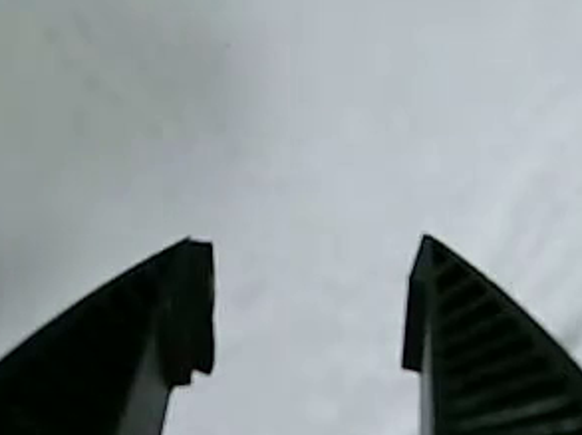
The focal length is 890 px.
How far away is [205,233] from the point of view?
7.31 inches

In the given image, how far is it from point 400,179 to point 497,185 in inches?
0.87

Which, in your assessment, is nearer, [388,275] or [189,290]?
[189,290]

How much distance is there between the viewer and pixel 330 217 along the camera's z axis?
0.626 ft

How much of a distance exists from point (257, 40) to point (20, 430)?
0.12m

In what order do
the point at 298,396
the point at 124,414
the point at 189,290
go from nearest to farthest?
1. the point at 124,414
2. the point at 189,290
3. the point at 298,396

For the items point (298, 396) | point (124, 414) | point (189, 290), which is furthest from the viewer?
point (298, 396)

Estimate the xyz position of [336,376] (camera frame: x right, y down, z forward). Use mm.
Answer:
(9, 32, 185)

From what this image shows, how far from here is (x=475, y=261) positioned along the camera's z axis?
19.5 centimetres

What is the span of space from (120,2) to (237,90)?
0.03 meters

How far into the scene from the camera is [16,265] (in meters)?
0.18

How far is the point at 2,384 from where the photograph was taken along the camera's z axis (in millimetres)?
102

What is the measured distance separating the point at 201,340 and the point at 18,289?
0.06 metres

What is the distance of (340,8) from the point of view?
20.0 centimetres

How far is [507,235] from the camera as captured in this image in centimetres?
19.7

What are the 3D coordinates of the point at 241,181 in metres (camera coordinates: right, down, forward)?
(-0.010, -0.008, 0.189)

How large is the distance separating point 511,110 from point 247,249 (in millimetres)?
68

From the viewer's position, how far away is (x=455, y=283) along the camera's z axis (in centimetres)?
12.7

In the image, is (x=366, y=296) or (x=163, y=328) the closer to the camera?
(x=163, y=328)

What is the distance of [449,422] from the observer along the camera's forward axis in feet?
0.32

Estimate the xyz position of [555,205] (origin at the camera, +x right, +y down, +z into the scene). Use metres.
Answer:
(0.058, -0.003, 0.201)

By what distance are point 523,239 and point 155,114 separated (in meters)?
0.08

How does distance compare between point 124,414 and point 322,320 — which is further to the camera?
point 322,320
